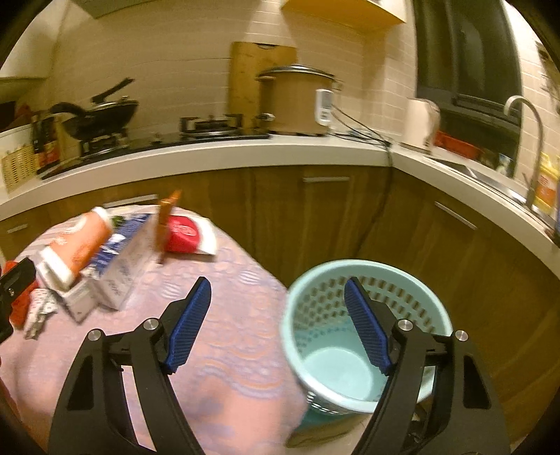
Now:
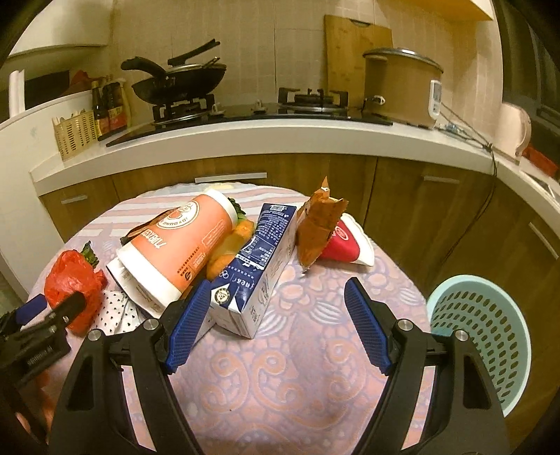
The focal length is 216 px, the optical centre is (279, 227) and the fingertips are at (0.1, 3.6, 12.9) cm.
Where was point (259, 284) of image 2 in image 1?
[114, 265]
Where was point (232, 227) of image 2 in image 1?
[110, 232]
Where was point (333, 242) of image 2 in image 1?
[176, 237]
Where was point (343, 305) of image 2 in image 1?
[185, 285]
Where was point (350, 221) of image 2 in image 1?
[204, 222]
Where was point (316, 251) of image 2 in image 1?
[162, 245]
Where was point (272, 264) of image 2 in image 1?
[130, 254]
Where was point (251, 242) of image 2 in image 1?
[112, 237]
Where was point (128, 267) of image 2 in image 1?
[47, 262]
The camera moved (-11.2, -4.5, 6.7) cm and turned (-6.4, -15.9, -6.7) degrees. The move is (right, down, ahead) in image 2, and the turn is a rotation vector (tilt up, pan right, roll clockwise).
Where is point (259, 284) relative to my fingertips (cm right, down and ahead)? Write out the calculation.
Same point in image 1: (114, 265)
Lens distortion: too large to triangulate
Estimated depth ≈ 16.1 cm
Right of the camera ≈ -1.6 cm
Down from the camera ≈ 4.4 cm
From the fingertips = (right, down, depth) - fingertips = (-1.6, 4.4, 16.1) - (0.1, 3.6, 12.9) = (-1.7, 0.8, 3.2) cm
Would the fingertips close on that exact spot? no
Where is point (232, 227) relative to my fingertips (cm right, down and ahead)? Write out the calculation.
Same point in image 1: (110, 232)
Lens distortion: too large to triangulate
Estimated depth ≈ 21.7 cm
Right of the camera ≈ -4.9 cm
Down from the camera ≈ 0.0 cm
From the fingertips = (right, down, depth) - fingertips = (-4.9, 0.0, 21.7) - (0.1, 3.6, 12.9) = (-5.0, -3.6, 8.8) cm
Would the fingertips close on that exact spot? no
